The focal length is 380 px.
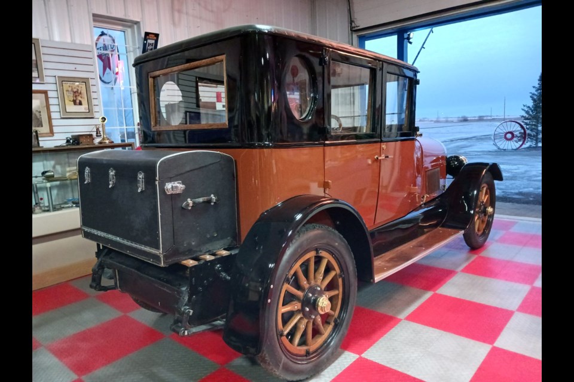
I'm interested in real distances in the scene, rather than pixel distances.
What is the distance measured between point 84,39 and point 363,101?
10.7 ft

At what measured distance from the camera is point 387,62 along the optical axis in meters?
2.79

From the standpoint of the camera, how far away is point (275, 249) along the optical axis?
1.75 meters

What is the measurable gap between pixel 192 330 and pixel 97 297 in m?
1.70

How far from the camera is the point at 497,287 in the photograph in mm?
2990

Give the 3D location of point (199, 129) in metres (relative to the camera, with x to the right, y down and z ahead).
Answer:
(-0.51, -0.36, 2.22)

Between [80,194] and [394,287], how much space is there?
7.70ft

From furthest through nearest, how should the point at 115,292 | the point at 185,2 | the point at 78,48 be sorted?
1. the point at 185,2
2. the point at 78,48
3. the point at 115,292

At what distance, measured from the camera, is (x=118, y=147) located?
13.4 ft

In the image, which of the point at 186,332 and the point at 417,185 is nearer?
the point at 186,332

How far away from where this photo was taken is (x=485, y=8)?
5273 millimetres

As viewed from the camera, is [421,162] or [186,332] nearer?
[186,332]

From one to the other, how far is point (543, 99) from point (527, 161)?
7.30 m

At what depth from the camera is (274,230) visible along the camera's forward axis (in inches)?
71.0

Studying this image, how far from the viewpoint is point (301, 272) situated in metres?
1.95

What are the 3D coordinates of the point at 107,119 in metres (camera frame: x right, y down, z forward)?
(-2.15, -0.86, 4.60)

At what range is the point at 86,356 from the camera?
2244mm

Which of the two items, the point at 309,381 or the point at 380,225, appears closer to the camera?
the point at 309,381

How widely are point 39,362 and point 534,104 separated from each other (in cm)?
668

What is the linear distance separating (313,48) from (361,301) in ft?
5.94

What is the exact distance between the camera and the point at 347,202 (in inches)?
91.3

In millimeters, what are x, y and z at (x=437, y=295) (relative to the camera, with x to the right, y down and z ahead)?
(1134, 791, 2893)

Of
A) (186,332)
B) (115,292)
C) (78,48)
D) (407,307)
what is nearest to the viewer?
(186,332)
